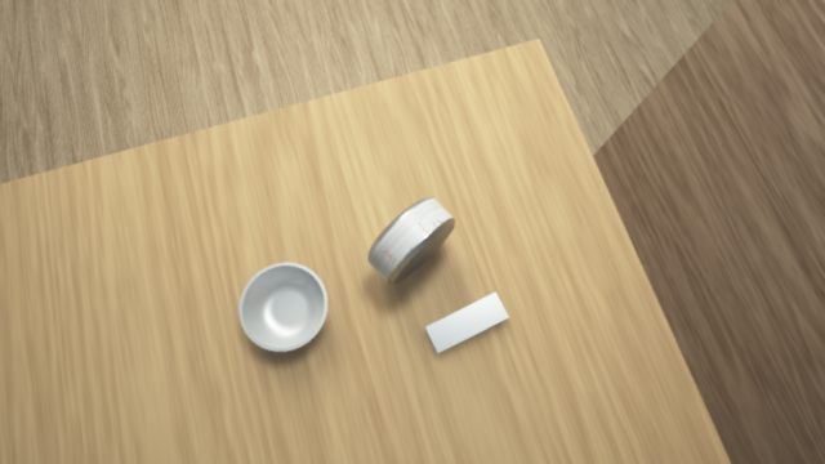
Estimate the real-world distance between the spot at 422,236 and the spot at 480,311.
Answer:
about 109mm
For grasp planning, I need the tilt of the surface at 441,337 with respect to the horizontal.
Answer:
about 0°
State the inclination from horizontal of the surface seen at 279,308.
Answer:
about 0°
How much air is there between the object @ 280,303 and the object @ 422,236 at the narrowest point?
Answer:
about 48mm
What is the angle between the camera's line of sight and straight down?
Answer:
about 15°
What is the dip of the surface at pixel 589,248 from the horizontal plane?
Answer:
about 0°
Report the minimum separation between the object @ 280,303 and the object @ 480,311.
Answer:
about 94mm
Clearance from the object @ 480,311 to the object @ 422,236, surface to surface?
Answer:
about 49mm
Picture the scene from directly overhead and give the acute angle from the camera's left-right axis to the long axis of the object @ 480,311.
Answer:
about 26°
